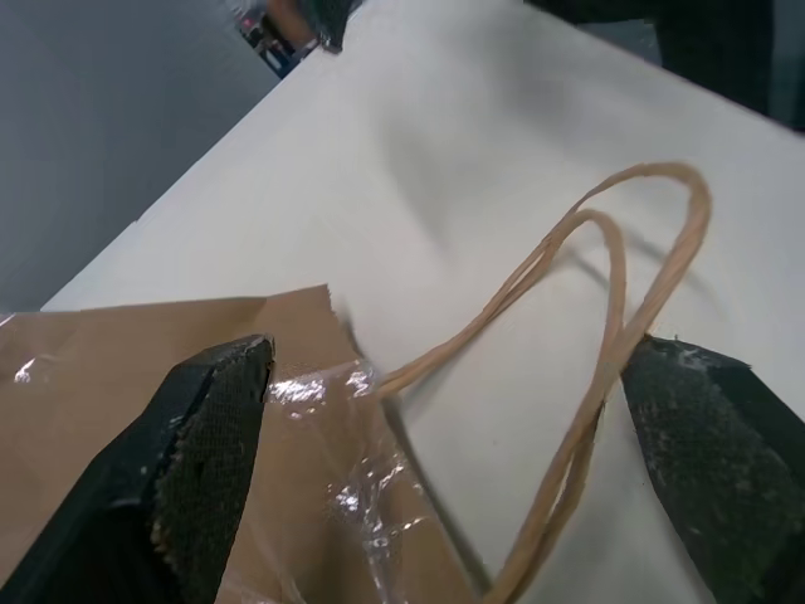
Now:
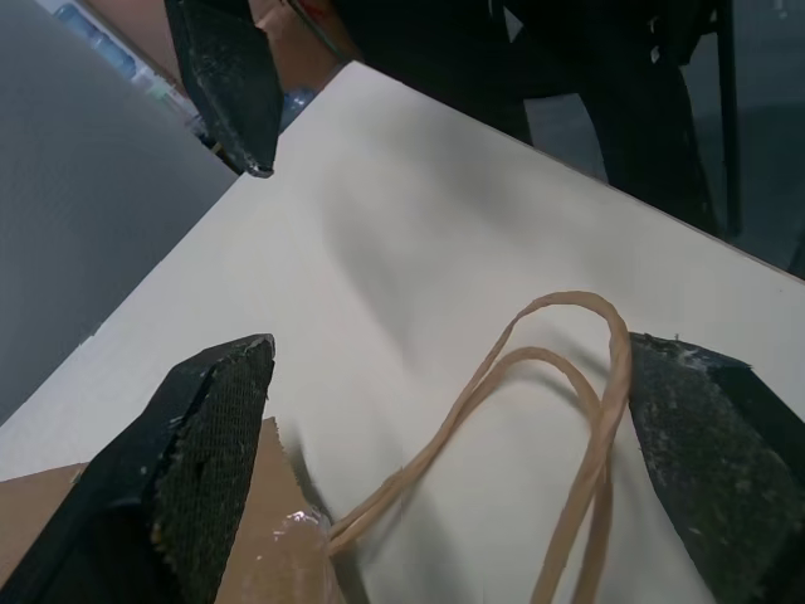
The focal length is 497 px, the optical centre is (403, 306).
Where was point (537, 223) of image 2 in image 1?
[602, 122]
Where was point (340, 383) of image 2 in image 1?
[387, 266]
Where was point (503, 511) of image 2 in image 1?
[542, 377]
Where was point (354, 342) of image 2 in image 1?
[402, 231]
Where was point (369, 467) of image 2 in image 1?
[412, 339]
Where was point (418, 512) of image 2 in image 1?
[458, 377]
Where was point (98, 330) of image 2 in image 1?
[141, 218]
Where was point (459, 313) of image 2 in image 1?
[513, 206]
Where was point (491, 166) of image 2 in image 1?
[558, 66]
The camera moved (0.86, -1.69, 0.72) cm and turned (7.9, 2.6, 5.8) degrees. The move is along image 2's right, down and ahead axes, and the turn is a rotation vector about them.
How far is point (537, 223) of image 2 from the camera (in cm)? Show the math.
Same point in image 1: (602, 122)
Lens distortion: small
Corrected for the turn = (602, 122) rotated by (-7.9, -2.6, -5.8) degrees = (554, 182)
Parallax in y = 182 - 223 = -41 px
Pixels from centre = 182 - 306 = -124 px
Depth = (focal length · move down - pixels from centre · move ahead) / parallax = (497 · (-1.69) - (-124) · 0.72) / (-41) = (-839.93 - (-89.28)) / (-41) = -750.65 / (-41) = 18.3 cm
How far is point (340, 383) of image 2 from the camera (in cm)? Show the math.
Same point in image 1: (387, 266)
Lens distortion: small
Corrected for the turn = (387, 266) rotated by (-7.9, -2.6, -5.8) degrees = (364, 337)
Parallax in y = 337 - 383 = -46 px
Pixels from centre = 337 - 306 = 31 px
Depth = (focal length · move down - pixels from centre · move ahead) / parallax = (497 · (-1.69) - 31 · 0.72) / (-46) = (-839.93 - 22.32) / (-46) = -862.25 / (-46) = 18.7 cm
